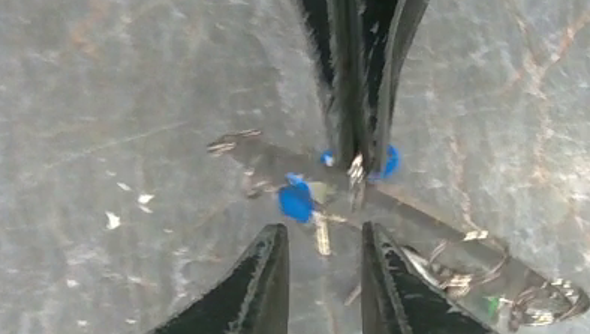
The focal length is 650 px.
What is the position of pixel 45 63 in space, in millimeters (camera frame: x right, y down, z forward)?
(-172, -72, 457)

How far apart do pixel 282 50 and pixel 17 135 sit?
7.51 inches

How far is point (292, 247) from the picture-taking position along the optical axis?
0.386 metres

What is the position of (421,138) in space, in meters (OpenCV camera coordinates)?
(0.076, -0.017, 0.381)

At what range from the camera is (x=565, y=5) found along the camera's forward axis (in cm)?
37.8

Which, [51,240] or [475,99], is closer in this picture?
[475,99]

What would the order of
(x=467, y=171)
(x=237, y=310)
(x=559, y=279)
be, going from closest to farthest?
(x=237, y=310), (x=559, y=279), (x=467, y=171)

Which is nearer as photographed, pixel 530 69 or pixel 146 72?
pixel 530 69

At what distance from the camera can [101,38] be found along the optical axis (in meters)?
0.450

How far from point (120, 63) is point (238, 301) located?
37.0 cm

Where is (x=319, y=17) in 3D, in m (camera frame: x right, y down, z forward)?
(0.005, -0.032, 0.137)

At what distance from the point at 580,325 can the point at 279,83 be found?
225mm

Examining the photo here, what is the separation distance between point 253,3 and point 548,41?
188 millimetres

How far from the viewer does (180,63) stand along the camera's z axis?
431mm

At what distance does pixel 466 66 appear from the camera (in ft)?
1.261

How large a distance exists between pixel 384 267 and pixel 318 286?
10.49 inches

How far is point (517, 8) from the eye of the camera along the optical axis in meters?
0.385

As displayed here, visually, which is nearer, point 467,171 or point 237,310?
point 237,310

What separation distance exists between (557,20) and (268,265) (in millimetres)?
323

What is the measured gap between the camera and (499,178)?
1.200 feet

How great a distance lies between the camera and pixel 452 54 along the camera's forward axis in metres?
0.388

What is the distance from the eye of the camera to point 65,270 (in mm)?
418

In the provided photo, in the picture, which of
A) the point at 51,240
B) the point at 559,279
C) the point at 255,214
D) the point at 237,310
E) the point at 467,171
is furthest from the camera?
the point at 51,240
